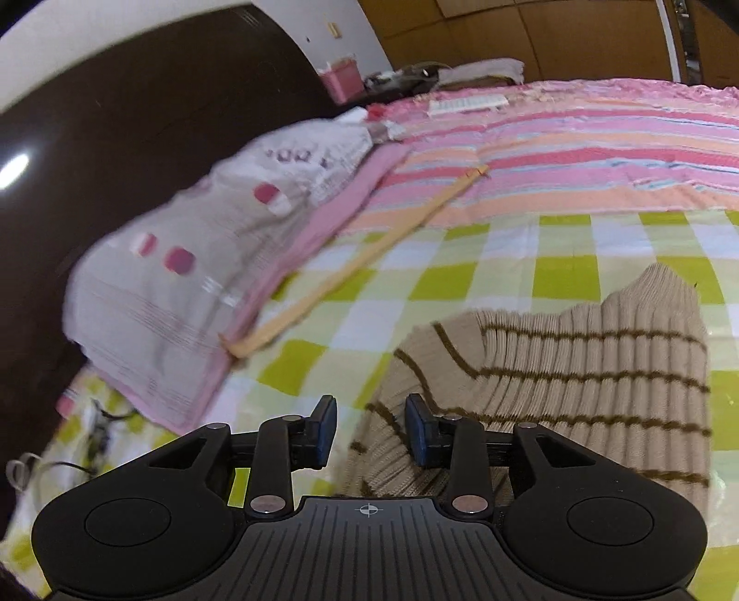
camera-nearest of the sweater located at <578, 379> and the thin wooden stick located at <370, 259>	The sweater
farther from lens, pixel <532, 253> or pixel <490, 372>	Pixel <532, 253>
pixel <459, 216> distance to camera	399 mm
